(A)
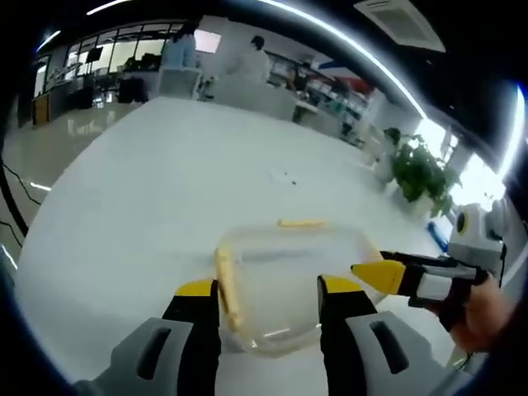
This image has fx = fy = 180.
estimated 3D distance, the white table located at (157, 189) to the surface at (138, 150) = 6.1 inches
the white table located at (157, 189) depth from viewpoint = 9.2 inches
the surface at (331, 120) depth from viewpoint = 97.1 inches
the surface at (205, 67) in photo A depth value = 82.8 inches
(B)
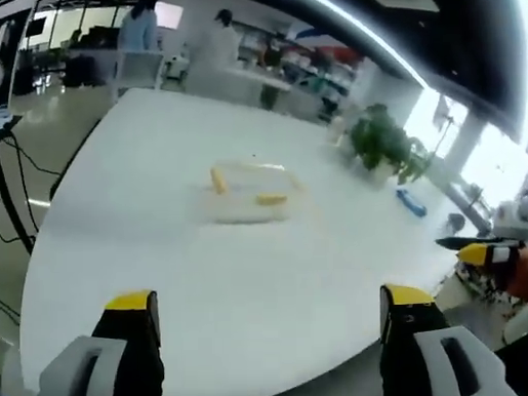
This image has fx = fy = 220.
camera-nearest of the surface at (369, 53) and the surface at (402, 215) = the surface at (402, 215)
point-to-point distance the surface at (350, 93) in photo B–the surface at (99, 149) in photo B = 241.6 inches
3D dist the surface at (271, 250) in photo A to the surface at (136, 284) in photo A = 6.9 inches
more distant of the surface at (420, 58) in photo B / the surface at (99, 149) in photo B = the surface at (420, 58) in photo B
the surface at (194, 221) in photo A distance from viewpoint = 8.6 inches
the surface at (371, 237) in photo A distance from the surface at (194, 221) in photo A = 13.8 inches
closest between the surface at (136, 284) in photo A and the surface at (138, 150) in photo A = the surface at (136, 284) in photo A
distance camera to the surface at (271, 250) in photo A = 8.9 inches
